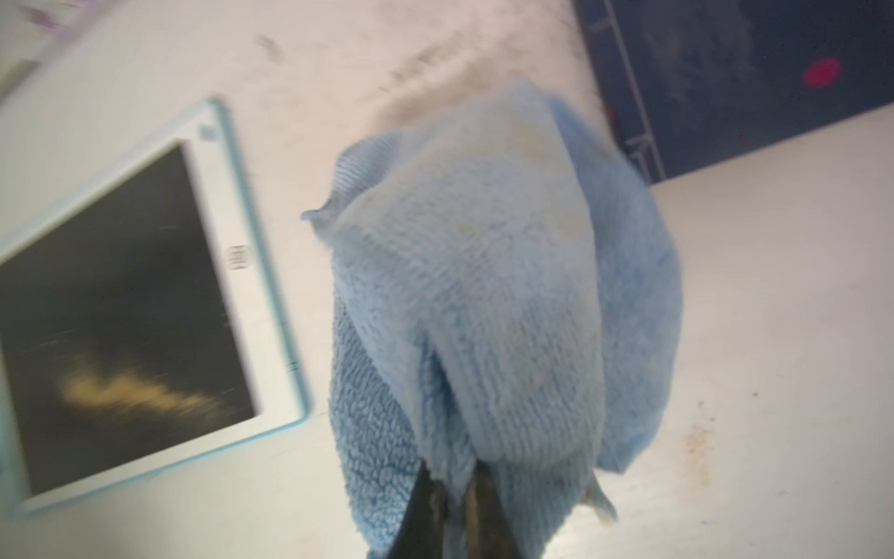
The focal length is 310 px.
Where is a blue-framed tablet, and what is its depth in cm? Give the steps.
Position in the image: (122, 315)
Endpoints: (84, 187), (167, 465)
Size in pixels = √((167 − 84)² + (465 − 187)²) = 290 px
True size ≈ 19.0 cm
Depth = focal length × true size ÷ size in pixels = 310 × 19.0 ÷ 290 = 20.3 cm
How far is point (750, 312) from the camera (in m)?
0.129
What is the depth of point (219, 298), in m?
0.191
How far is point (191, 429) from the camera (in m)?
0.198
